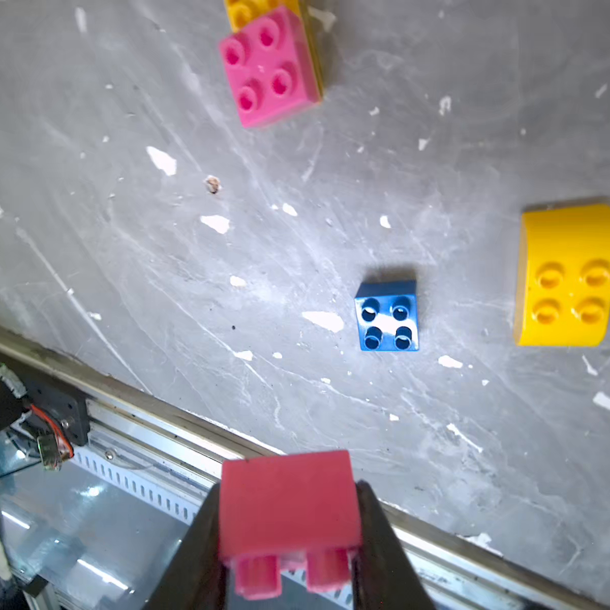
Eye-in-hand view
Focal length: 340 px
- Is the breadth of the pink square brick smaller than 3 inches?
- Yes.
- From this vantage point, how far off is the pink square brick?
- The camera is 2.9 inches from the pink square brick.
